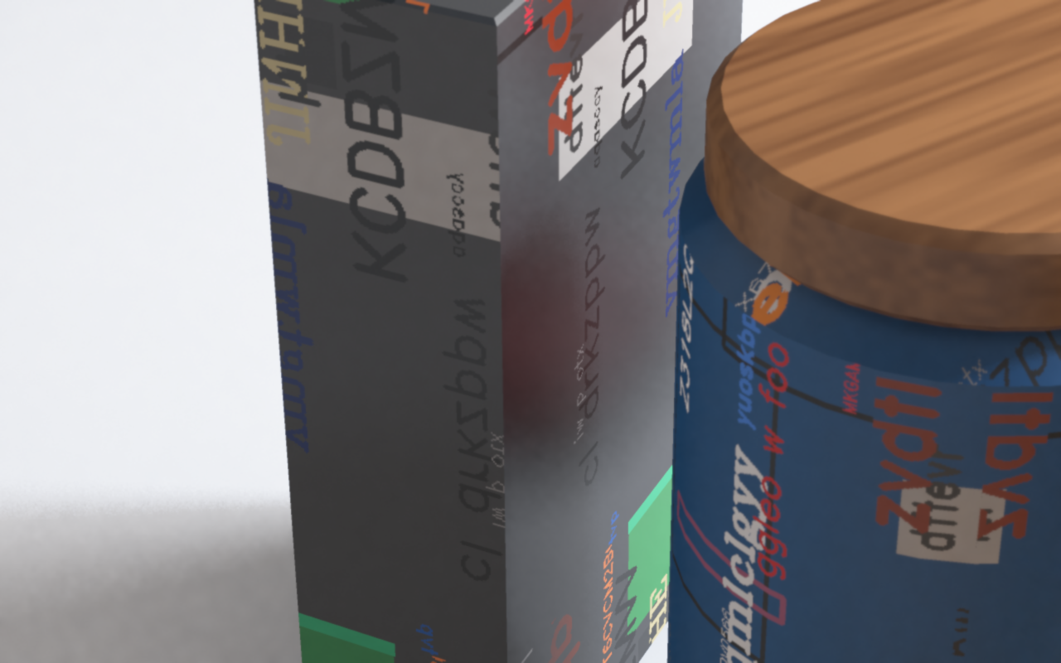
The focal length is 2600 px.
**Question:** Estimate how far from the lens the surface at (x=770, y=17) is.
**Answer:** 0.72m.

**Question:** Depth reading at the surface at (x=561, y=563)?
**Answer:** 0.44m.

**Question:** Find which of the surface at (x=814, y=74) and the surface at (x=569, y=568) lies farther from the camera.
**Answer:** The surface at (x=569, y=568).

